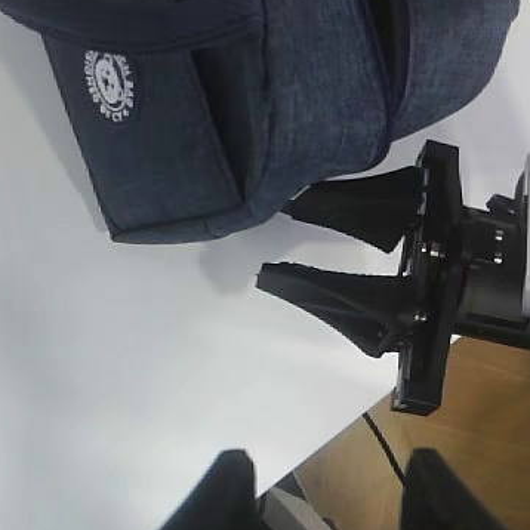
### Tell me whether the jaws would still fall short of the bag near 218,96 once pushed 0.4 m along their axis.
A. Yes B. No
B

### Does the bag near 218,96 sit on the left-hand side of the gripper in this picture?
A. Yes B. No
A

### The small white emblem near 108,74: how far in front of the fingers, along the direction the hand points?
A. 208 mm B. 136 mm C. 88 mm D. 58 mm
A

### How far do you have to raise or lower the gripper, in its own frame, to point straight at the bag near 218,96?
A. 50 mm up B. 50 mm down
A

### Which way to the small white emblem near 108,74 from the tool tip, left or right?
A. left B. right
A

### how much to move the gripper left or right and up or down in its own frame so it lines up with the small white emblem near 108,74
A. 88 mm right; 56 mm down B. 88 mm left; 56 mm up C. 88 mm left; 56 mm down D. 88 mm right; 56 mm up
B

